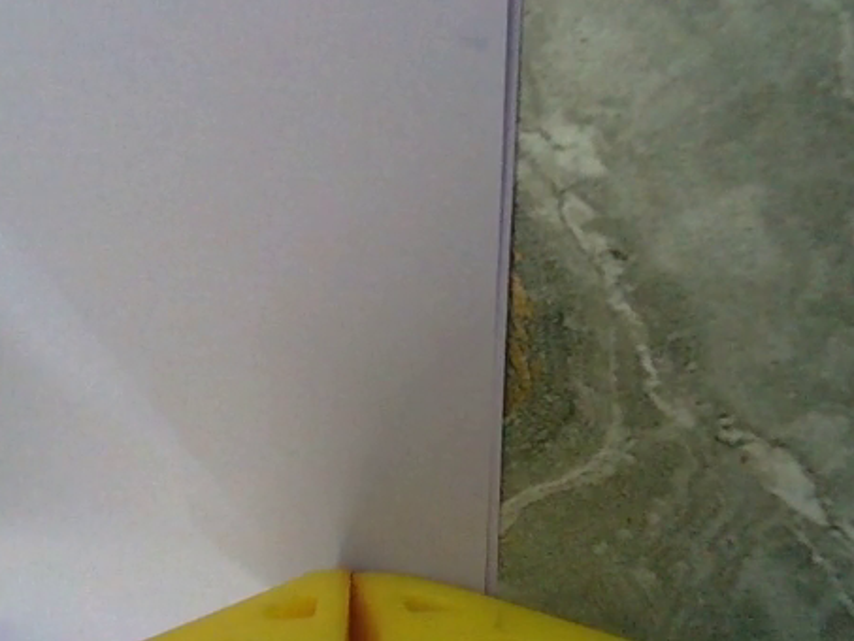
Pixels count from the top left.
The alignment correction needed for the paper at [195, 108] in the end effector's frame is 2.0 centimetres to the left and 5.9 centimetres up.
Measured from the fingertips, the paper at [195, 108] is 6.3 centimetres away.
